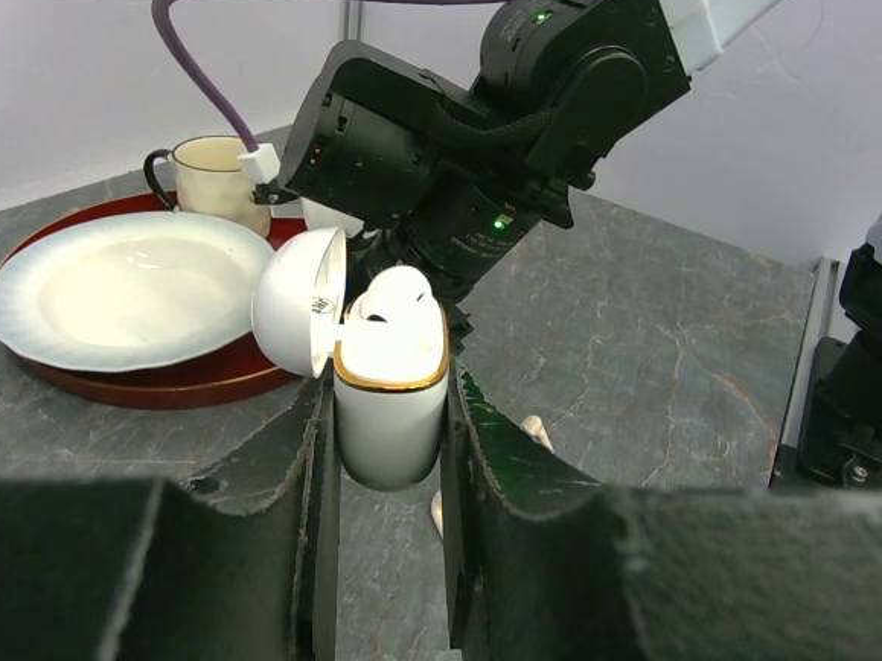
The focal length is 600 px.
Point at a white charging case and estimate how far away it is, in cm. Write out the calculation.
Pixel: (389, 348)
Opposite edges: (291, 240), (438, 448)
Span in the image = √((438 − 291)² + (448 − 240)²) = 255 px
Actual span ≈ 5.4 cm
Distance = focal length × actual span ÷ span in the image = 600 × 5.4 ÷ 255 = 12.7 cm
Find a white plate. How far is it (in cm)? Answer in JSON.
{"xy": [128, 291], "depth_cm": 47.4}
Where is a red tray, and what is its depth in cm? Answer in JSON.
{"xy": [233, 372], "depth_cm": 43.2}
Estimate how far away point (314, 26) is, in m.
0.893
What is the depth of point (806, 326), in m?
0.582
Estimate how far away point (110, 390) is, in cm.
38.8
